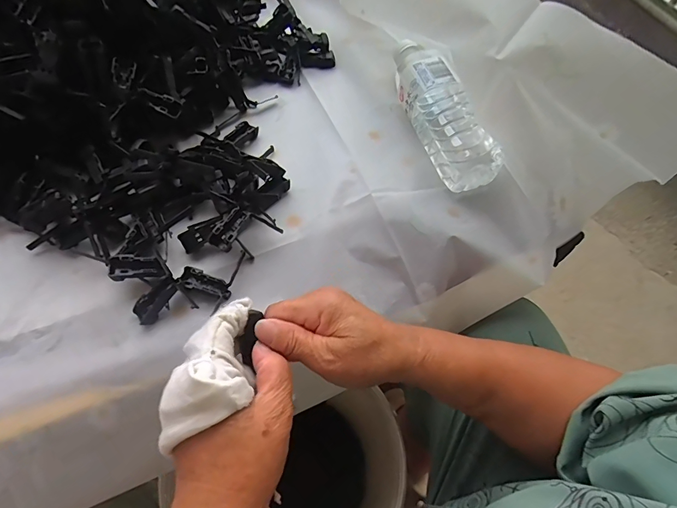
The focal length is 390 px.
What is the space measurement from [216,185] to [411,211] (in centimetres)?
19.5

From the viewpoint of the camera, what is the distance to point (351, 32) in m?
0.55

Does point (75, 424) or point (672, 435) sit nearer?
point (672, 435)

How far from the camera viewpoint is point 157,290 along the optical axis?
34.0 centimetres

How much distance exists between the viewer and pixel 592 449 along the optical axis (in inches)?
10.93

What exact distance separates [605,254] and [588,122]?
0.81 metres

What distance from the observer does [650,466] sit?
227mm

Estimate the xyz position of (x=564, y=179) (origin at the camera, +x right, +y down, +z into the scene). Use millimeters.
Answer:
(213, -70, 368)

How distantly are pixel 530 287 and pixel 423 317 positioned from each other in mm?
104

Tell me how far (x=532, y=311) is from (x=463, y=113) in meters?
0.21

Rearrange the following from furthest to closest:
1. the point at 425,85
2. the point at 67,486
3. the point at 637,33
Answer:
the point at 637,33 > the point at 425,85 > the point at 67,486

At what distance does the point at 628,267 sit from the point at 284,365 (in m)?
1.04

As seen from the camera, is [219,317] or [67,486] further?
[67,486]

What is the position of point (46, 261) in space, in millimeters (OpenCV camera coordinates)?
(-281, 7, 375)

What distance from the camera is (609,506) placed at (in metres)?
0.22

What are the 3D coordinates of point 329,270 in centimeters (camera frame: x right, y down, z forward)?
(-0.9, 1.6, 36.9)

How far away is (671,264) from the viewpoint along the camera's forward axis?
1.00 metres

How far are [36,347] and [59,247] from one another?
9.9 cm

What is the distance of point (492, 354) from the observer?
30.2 centimetres

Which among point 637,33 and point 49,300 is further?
point 637,33

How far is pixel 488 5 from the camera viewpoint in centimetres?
31.5

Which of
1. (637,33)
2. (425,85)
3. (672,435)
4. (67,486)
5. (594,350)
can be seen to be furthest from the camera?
(637,33)

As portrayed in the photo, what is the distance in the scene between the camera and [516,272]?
364 millimetres
